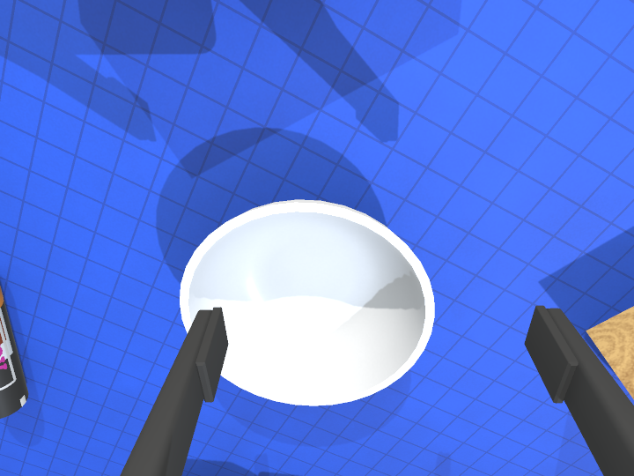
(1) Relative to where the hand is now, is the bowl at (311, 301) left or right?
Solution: Left!
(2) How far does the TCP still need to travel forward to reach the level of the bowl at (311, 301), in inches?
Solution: Estimated 2.3 inches.
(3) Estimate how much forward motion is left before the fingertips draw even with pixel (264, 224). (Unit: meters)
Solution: Pixel (264, 224): 0.054 meters.
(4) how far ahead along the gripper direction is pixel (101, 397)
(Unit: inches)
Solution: 2.4 inches ahead.
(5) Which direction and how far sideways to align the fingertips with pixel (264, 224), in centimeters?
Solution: 3.4 centimeters left.
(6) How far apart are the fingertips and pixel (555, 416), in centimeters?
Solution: About 15.3 centimeters straight-line.
